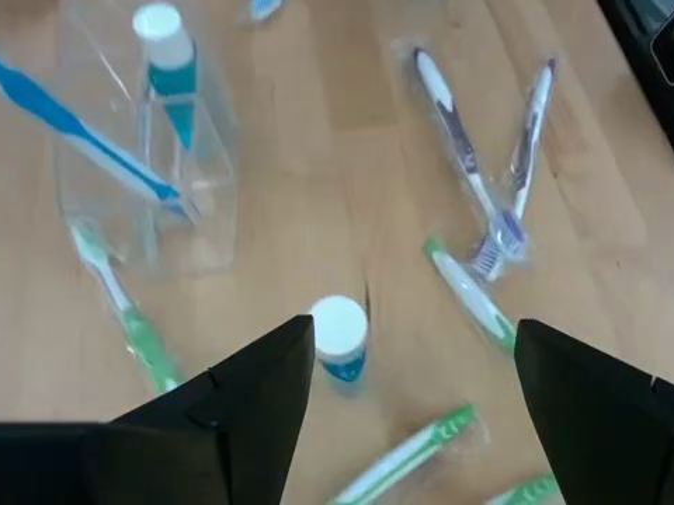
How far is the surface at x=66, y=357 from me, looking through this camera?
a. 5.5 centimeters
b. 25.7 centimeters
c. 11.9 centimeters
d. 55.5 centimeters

b

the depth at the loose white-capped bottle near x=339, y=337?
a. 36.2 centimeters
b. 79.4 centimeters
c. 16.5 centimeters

c

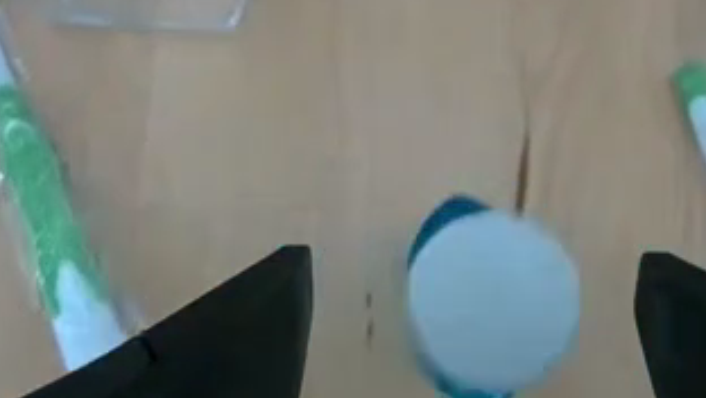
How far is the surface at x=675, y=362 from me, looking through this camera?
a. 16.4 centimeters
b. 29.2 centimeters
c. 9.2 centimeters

c

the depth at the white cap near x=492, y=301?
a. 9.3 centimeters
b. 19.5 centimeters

a

